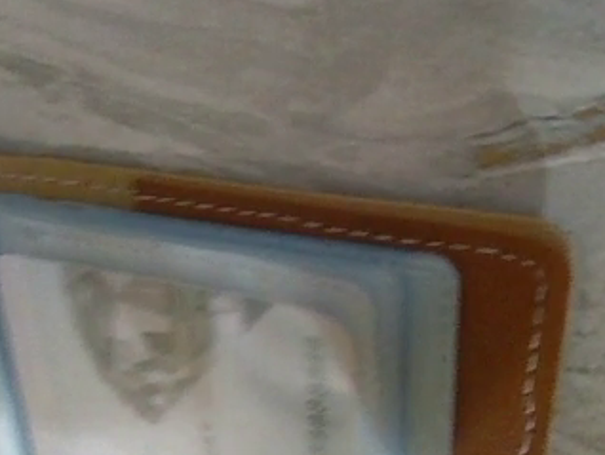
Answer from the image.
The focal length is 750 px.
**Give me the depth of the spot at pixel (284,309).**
9.1 cm

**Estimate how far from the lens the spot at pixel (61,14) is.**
10.2 cm

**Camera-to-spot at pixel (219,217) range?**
9.8 cm

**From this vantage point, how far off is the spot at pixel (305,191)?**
9.5 cm

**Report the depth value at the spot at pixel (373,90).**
8.8 cm

